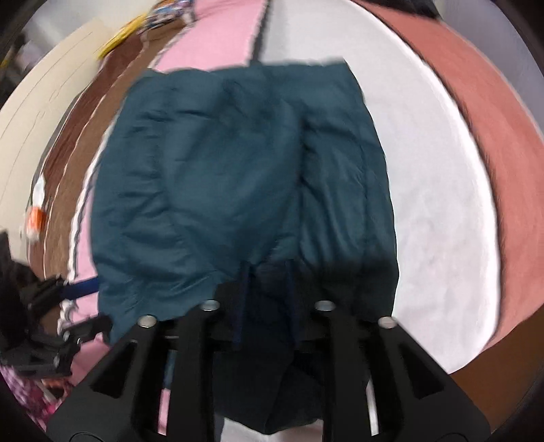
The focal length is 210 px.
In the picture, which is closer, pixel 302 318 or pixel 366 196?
pixel 302 318

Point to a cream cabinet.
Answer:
(37, 101)

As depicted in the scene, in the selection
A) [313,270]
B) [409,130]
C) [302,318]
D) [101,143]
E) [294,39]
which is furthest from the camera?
[101,143]

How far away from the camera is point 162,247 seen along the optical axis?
13.2cm

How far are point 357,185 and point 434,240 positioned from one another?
10.0cm

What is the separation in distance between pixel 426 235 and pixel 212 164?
0.186 m

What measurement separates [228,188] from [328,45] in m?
0.343

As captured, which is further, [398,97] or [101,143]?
[101,143]

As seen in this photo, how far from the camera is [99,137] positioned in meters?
0.376

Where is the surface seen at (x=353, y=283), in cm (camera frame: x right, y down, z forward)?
(5.4, 4.2, 12.1)

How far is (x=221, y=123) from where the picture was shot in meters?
0.138

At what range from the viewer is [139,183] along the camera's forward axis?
13.4 centimetres

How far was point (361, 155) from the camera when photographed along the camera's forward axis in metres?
0.136

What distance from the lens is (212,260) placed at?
13.0 centimetres

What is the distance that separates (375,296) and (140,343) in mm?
131

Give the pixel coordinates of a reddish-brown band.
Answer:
(503, 119)

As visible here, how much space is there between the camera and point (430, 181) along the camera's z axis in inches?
6.24

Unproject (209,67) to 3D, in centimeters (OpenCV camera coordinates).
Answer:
(-11.8, -29.3, 31.7)

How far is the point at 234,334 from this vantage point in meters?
0.063
